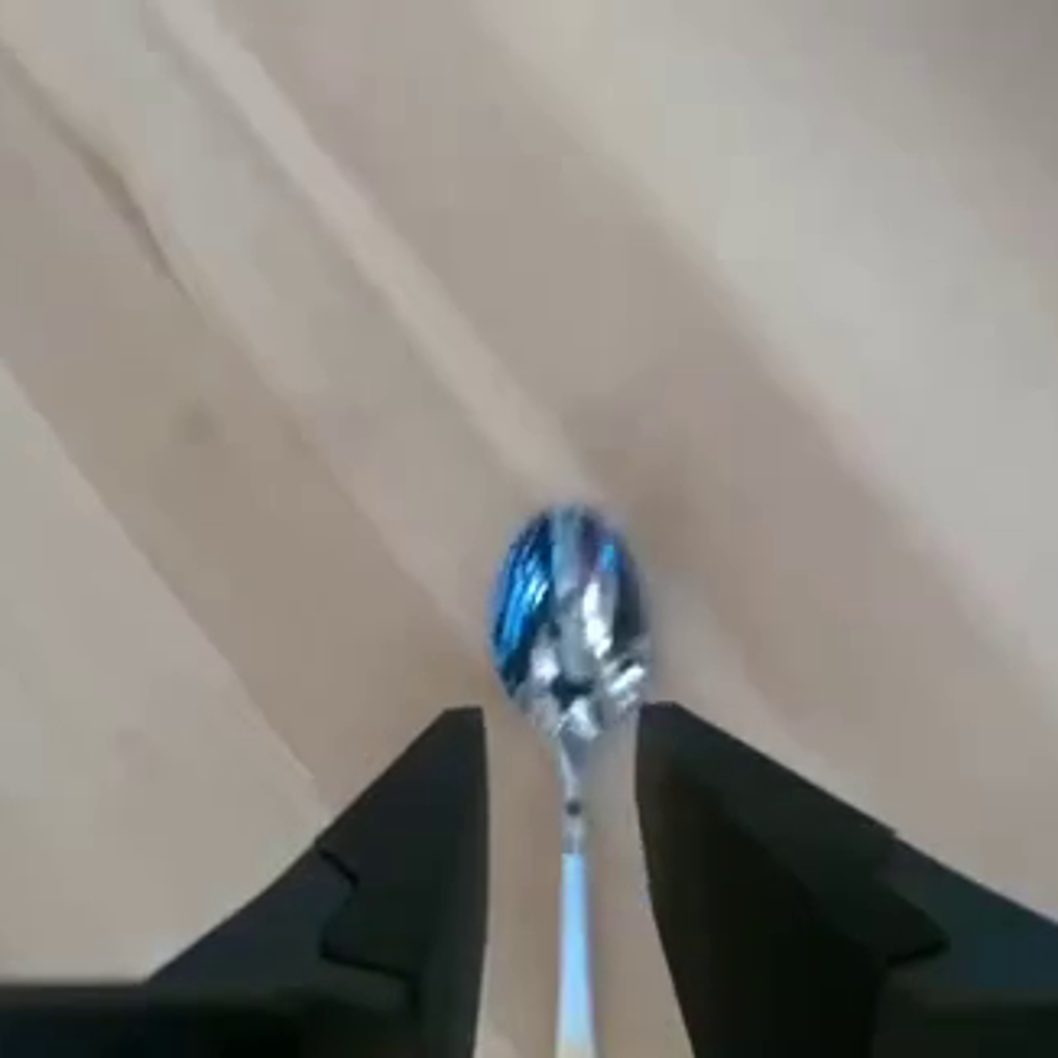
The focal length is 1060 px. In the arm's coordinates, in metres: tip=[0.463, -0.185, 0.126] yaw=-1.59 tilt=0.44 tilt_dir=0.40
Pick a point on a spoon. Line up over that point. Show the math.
Spoon: at (569, 637)
Spot straight below the gripper: (617, 688)
Gap right in the image ≈ -0.010 m
Gap up in the image ≈ 0.011 m
Image right, in the arm's axes = (cos(yaw), sin(yaw)) = (cos(-1.59), sin(-1.59)) = (-0.019, -1.000)
Image up, in the arm's axes = (-sin(yaw), cos(yaw)) = (1.000, -0.019)
Move = gap right * image right + gap up * image up = -0.010 * (-0.019, -1.000) + 0.011 * (1.000, -0.019) = (0.011, 0.010) m
Target = tip + move = (0.463, -0.185) + (0.011, 0.010) = (0.474, -0.175) m
Length of the move = sqrt(0.011^2 + 0.010^2) = 0.015 m
Lined up before the move (within 0.02 m)? 0.015 < 0.02, so yes
